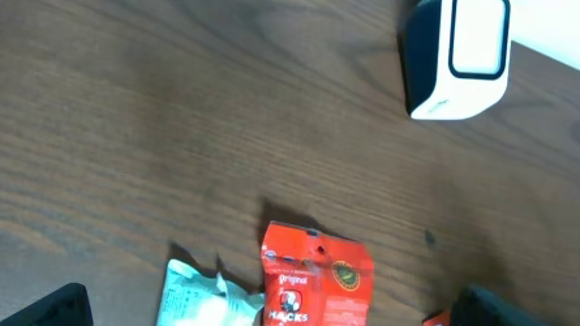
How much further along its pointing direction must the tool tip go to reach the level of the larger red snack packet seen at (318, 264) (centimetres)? Close to 20.9 cm.
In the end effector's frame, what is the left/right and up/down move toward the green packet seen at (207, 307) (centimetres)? To center the green packet seen at (207, 307) on the tool axis, the gripper moves 4.5 cm left and 16.8 cm down.
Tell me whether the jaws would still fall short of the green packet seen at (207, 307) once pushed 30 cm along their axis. No
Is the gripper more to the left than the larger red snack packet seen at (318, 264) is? Yes
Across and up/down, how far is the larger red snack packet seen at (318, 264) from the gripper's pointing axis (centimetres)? Move the gripper 4.3 cm right and 16.3 cm down.
